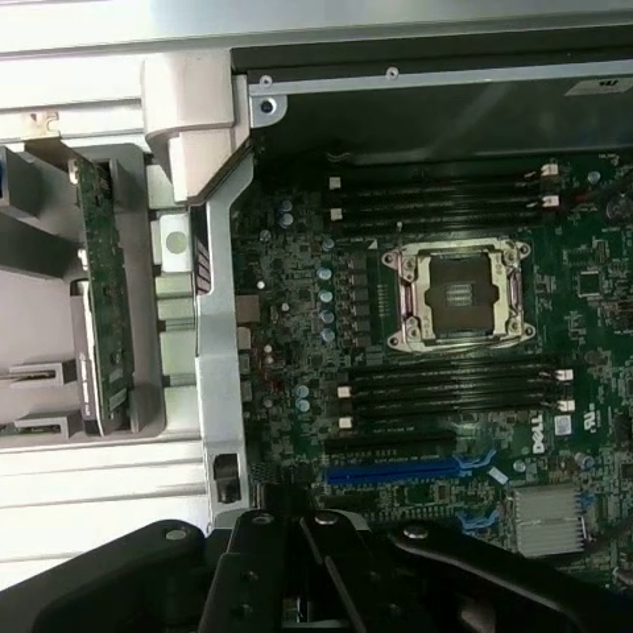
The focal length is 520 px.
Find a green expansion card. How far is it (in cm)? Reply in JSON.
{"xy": [107, 368], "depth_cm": 30.3}
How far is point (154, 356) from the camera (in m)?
0.365
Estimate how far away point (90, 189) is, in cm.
29.4
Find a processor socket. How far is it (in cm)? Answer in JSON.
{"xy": [462, 284], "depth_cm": 35.2}
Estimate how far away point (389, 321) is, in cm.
35.3
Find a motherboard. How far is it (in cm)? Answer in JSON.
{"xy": [450, 323], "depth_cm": 35.2}
